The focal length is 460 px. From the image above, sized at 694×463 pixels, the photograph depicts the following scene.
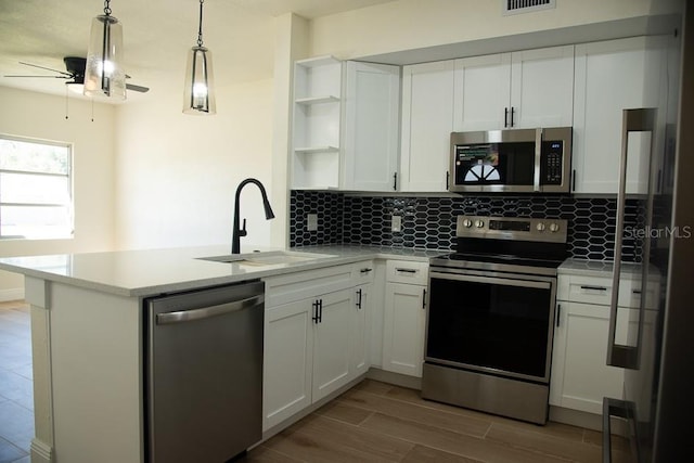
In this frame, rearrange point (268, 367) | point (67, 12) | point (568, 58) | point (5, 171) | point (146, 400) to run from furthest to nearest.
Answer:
1. point (5, 171)
2. point (67, 12)
3. point (568, 58)
4. point (268, 367)
5. point (146, 400)

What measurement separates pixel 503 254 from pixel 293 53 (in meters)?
2.07

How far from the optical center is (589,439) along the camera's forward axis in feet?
8.13

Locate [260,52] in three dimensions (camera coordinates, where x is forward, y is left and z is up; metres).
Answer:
(4.16, 0.79, 1.63)

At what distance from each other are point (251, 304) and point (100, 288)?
25.0 inches

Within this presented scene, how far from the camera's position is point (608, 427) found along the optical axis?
127 cm

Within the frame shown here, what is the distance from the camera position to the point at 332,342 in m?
2.75

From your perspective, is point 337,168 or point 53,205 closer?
point 337,168

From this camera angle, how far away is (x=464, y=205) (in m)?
3.40

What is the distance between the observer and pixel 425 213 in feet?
11.7

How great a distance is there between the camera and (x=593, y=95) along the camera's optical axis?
2.75 m

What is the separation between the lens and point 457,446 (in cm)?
237

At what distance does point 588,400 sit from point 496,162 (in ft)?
4.93

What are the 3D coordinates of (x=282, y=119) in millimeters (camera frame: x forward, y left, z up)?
(3273, 464, 803)

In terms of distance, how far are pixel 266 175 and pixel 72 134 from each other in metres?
3.09

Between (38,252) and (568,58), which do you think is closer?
(568,58)

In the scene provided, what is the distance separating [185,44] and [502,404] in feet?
12.4

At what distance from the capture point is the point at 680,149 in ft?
2.36

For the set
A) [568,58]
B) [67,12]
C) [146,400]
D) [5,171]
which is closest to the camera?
[146,400]

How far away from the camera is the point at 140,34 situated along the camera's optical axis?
3.74 meters

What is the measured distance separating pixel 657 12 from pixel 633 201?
7.22ft

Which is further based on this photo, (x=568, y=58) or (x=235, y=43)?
(x=235, y=43)

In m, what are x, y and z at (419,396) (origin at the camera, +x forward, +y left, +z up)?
(3.01, -0.48, -1.09)
